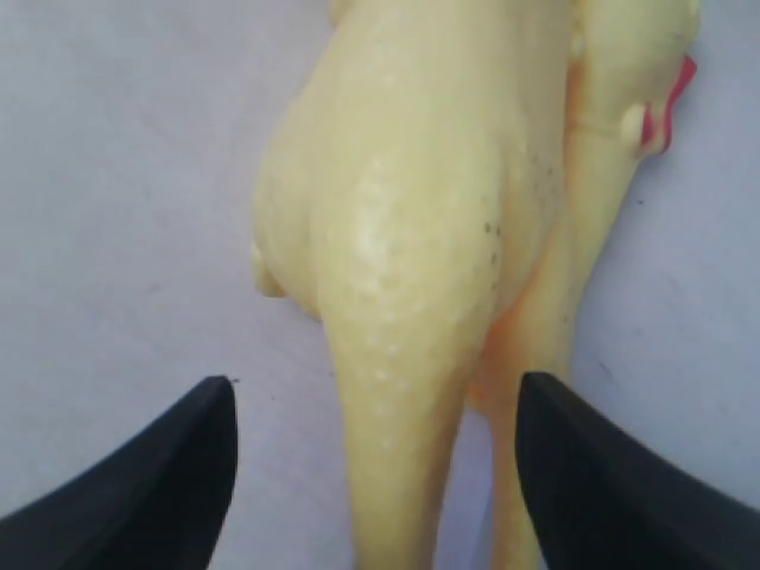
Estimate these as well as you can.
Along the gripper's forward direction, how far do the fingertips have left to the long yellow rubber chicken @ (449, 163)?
0.5 cm
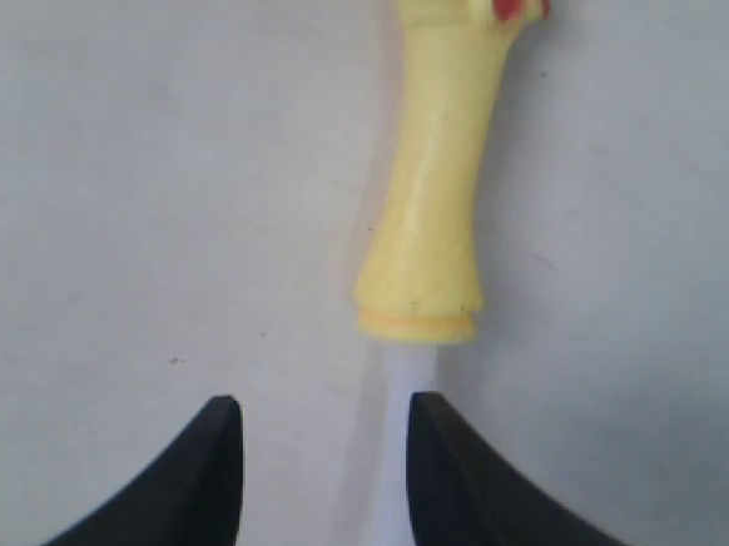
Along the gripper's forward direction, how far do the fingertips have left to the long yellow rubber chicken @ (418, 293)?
6.6 cm
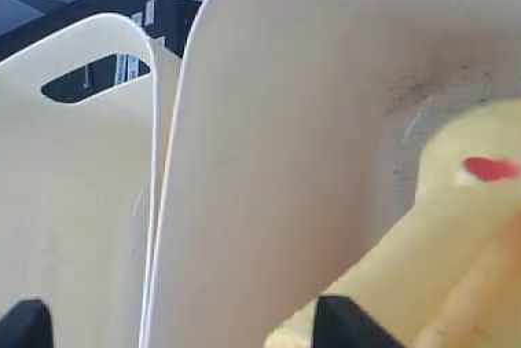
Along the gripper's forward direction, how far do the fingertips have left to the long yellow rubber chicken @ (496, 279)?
8.6 cm
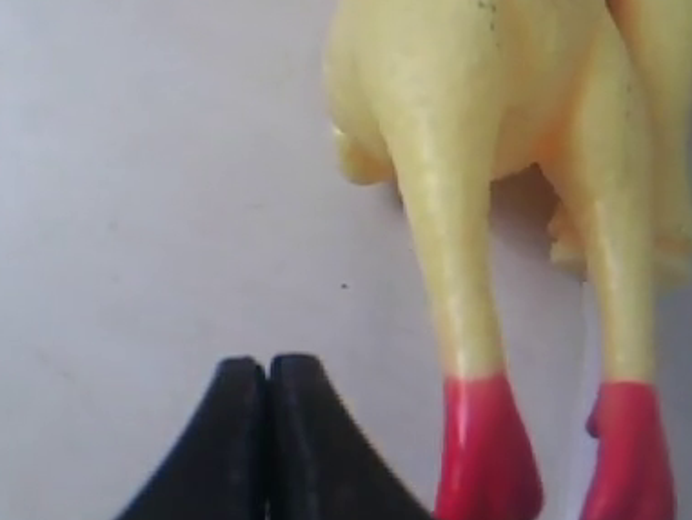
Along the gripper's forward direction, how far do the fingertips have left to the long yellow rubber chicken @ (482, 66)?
10.4 cm
